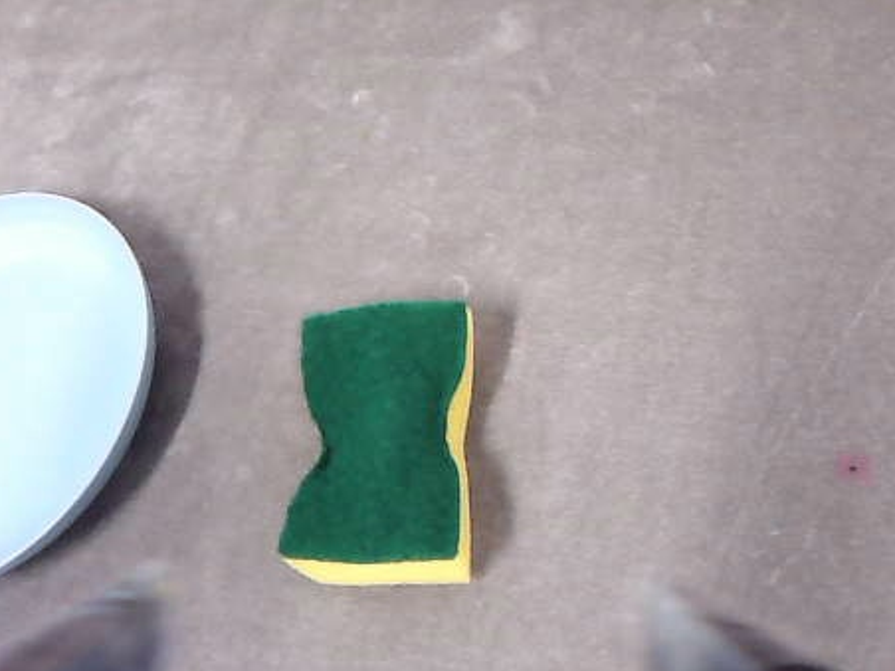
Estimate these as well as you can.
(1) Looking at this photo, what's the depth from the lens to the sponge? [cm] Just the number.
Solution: 30.6
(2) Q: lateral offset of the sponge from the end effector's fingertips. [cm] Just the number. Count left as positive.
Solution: 0.9
